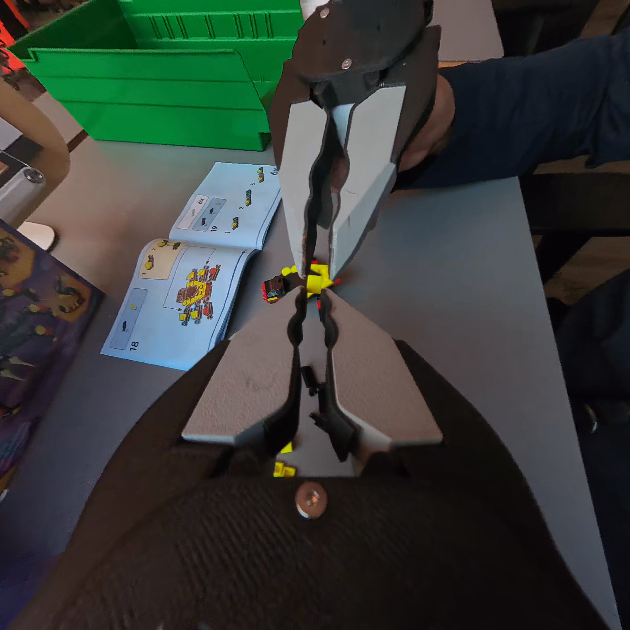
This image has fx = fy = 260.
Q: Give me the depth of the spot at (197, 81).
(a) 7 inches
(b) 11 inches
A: (b)
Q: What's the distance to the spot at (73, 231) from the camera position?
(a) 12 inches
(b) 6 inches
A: (a)
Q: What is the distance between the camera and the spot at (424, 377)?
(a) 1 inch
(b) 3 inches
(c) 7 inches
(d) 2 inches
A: (b)
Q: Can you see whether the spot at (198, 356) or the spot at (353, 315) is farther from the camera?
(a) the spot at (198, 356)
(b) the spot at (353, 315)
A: (a)
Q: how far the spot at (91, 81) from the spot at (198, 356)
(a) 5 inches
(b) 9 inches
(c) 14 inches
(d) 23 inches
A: (c)
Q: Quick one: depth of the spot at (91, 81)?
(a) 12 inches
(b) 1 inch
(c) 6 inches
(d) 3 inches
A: (a)
